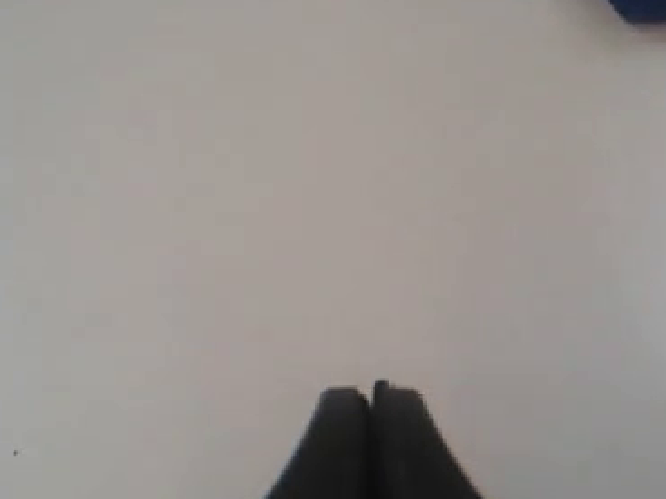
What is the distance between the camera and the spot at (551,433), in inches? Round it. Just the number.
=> 9
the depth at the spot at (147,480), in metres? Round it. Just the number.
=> 0.23
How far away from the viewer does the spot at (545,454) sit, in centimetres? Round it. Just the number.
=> 24
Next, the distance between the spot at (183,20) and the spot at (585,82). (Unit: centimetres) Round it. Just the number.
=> 16
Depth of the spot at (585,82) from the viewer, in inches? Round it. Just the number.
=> 13
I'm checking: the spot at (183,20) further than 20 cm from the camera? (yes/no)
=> yes
